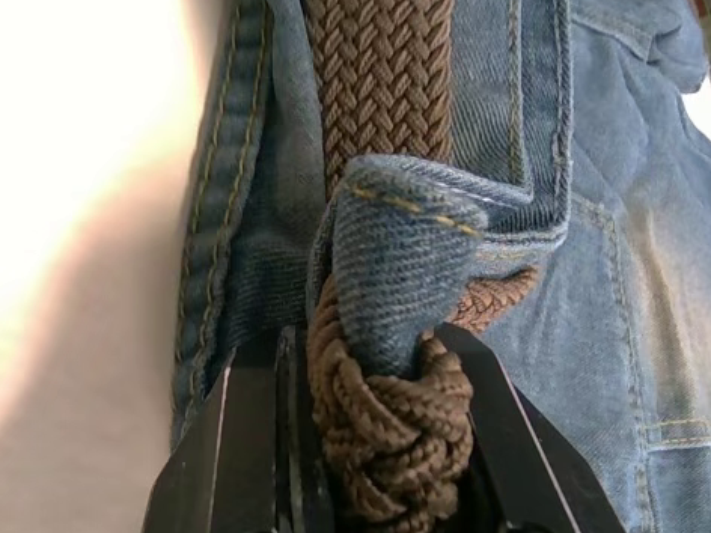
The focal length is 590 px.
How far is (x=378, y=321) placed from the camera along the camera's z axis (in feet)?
0.217

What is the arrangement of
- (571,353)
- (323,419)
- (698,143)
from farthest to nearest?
(698,143) > (571,353) > (323,419)

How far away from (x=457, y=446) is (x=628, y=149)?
25.4 cm

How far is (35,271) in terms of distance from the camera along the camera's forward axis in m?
0.089

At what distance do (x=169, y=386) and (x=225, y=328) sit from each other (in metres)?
0.014

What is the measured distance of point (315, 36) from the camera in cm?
10.9

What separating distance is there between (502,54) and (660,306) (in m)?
0.159

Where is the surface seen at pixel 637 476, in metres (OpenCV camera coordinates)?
(0.098, 0.073, 0.209)

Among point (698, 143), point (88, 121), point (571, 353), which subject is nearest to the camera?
point (88, 121)

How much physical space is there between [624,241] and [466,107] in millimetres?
144

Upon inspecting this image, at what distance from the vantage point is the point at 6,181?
0.090 metres

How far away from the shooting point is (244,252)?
0.105 metres

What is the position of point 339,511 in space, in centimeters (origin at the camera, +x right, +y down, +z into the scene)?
(-0.2, 2.5, 6.0)

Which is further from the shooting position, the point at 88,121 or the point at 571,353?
the point at 571,353

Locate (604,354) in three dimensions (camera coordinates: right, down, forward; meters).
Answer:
(0.084, 0.030, 0.206)

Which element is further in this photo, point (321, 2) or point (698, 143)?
point (698, 143)

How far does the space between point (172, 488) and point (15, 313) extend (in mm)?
45

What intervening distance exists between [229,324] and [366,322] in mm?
44

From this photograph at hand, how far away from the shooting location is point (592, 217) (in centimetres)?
22.5

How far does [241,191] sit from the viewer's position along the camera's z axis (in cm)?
11.1

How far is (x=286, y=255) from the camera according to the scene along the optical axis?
103 millimetres

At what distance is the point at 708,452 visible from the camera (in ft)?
0.794
